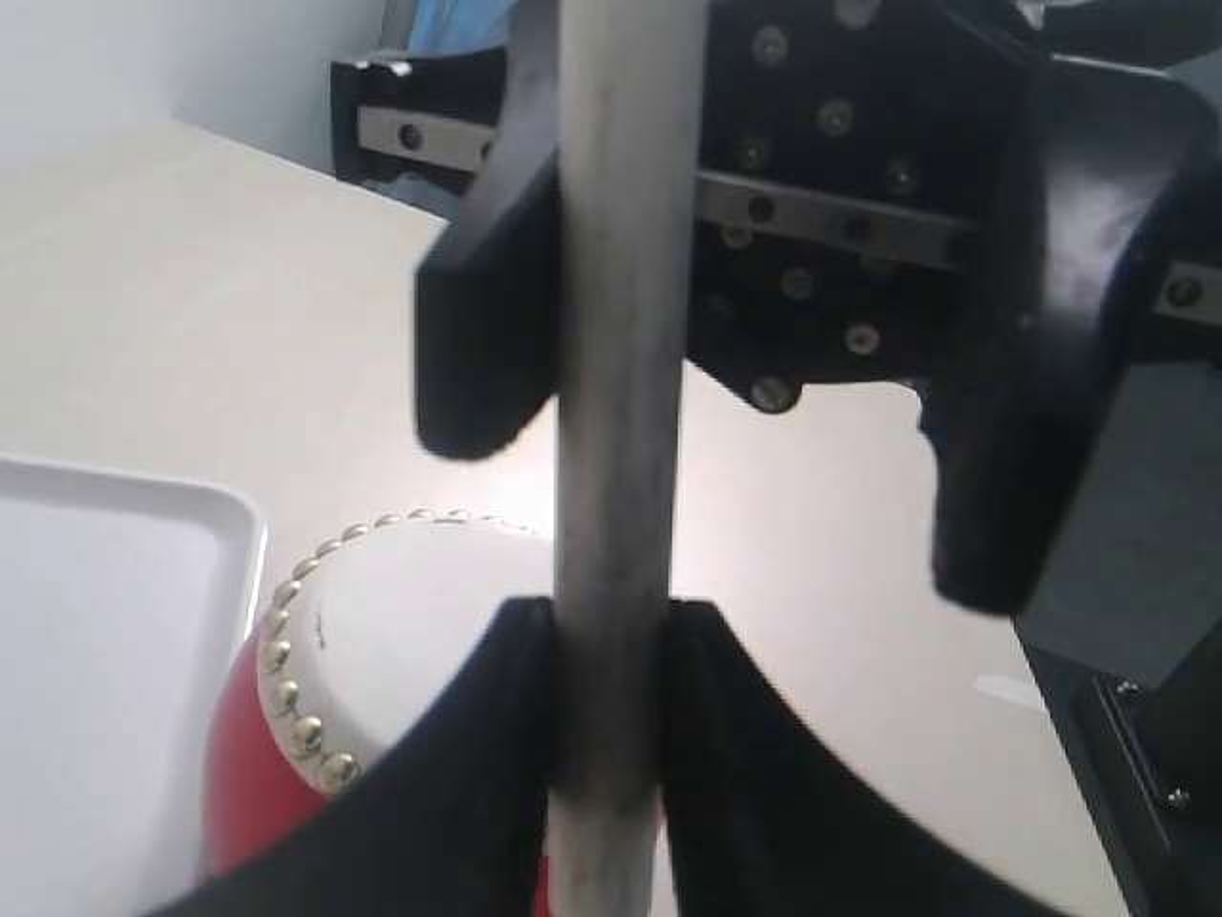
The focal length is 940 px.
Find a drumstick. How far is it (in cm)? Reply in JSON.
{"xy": [615, 344], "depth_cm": 9.3}
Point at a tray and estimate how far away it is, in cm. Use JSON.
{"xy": [115, 633], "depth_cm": 35.9}
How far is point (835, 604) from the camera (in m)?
0.53
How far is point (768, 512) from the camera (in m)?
0.59
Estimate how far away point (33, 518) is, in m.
0.39
